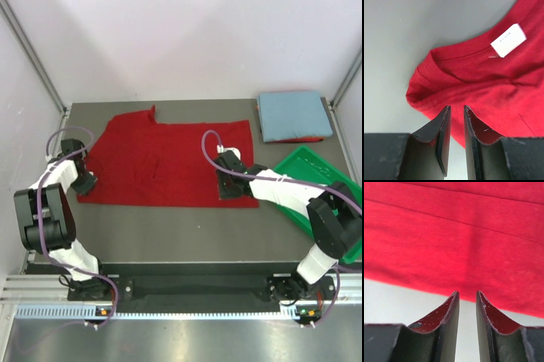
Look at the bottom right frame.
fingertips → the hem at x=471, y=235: 0.063 m
